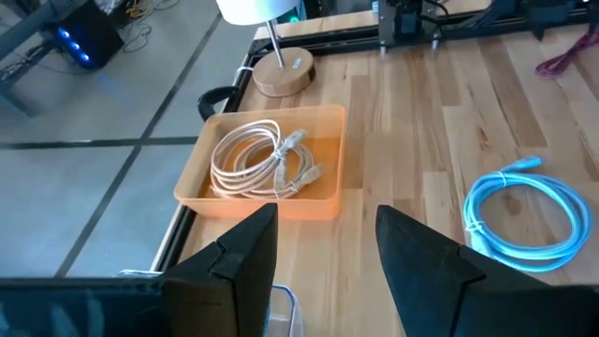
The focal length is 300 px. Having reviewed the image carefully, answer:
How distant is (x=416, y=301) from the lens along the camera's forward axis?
7.7cm

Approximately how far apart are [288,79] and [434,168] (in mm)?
349

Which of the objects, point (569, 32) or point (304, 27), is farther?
point (304, 27)

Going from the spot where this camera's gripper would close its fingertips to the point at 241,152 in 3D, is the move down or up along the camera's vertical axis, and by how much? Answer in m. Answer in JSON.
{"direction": "up", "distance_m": 0.055}

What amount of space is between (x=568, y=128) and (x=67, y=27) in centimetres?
380.5

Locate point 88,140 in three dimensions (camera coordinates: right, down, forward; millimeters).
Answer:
(-1674, -240, 2358)

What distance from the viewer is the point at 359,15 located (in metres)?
0.798

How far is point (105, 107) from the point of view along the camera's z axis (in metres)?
2.633

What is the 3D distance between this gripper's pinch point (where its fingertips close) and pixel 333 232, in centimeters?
34.0

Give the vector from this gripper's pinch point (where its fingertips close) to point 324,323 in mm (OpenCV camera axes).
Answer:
(18, 167, 259)

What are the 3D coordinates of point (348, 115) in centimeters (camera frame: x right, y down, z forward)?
(9.0, -10.7, 58.5)

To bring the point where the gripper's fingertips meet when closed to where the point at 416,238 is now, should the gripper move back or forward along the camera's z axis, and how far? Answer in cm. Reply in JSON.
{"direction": "back", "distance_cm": 3.2}

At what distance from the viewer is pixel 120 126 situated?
2.383 m

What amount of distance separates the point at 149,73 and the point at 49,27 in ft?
3.509

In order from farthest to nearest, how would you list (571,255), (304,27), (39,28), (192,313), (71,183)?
(39,28) → (71,183) → (304,27) → (571,255) → (192,313)

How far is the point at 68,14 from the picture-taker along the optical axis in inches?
112.83

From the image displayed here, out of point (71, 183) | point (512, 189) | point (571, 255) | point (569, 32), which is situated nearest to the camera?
point (571, 255)

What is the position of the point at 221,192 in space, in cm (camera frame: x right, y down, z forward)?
(-13.3, 3.5, 50.4)

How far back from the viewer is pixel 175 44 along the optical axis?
313.7 cm

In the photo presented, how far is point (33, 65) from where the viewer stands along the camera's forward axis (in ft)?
9.823

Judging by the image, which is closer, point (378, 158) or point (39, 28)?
point (378, 158)

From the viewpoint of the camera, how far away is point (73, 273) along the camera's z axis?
5.205ft

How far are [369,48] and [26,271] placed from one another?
212.1 centimetres

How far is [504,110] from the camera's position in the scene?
1.661 feet

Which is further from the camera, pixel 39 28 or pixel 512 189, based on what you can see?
pixel 39 28

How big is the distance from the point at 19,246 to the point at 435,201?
7.772 feet

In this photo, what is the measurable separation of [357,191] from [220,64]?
8.268ft
